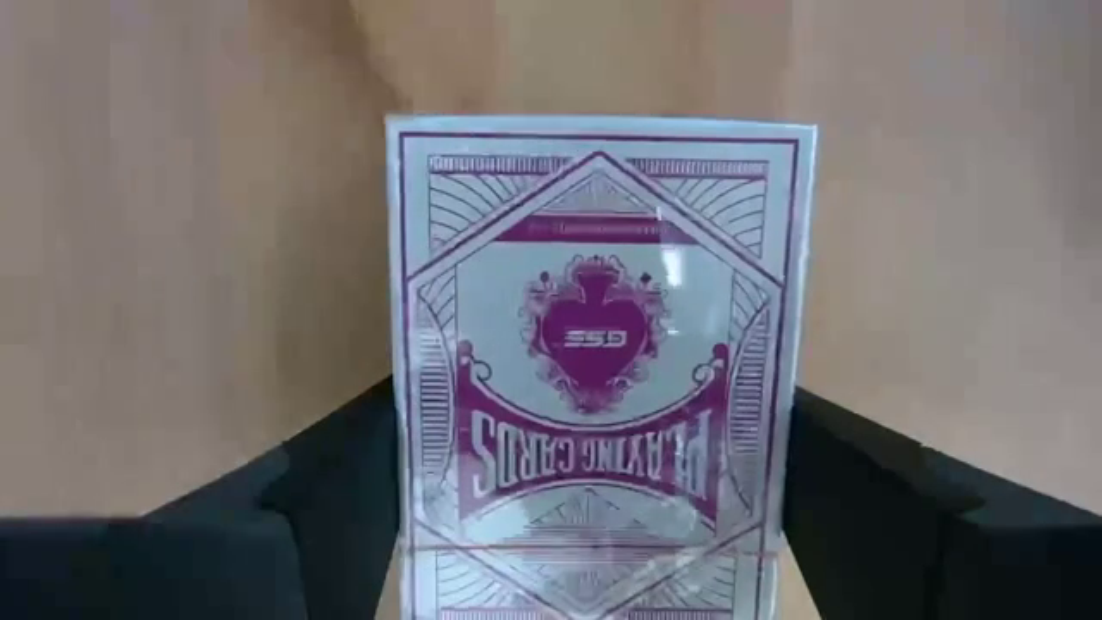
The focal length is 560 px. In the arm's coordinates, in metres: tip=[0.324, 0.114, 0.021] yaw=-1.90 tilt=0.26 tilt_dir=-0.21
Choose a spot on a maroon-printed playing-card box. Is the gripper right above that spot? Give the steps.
Maroon-printed playing-card box: at (596, 352)
Spot straight below the gripper: (605, 407)
Offset right in the image ≈ -0.003 m
Offset up in the image ≈ 0.015 m
Image right, in the arm's axes = (cos(yaw), sin(yaw)) = (cos(-1.90), sin(-1.90)) = (-0.323, -0.946)
Image up, in the arm's axes = (-sin(yaw), cos(yaw)) = (0.946, -0.323)
Move = offset right × image right + offset up × image up = -0.003 × (-0.323, -0.946) + 0.015 × (0.946, -0.323) = (0.015, -0.002) m
Target = tip + move = (0.324, 0.114) + (0.015, -0.002) = (0.339, 0.112) m
Length of the move = √(0.015² + (-0.002)²) = 0.015 m
Lined up (within 0.02 m)? 0.015 < 0.02, so yes
